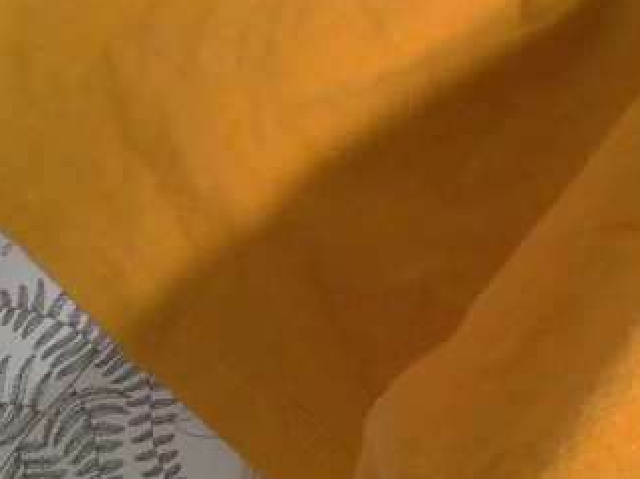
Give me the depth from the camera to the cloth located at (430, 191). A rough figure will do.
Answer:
229 mm
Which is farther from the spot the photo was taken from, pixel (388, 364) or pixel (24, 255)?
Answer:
pixel (24, 255)
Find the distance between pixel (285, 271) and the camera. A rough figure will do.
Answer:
231 mm
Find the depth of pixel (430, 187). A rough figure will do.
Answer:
230 mm
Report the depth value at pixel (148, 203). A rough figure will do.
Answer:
241 mm
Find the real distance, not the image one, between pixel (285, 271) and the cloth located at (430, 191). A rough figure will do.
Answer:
49 mm
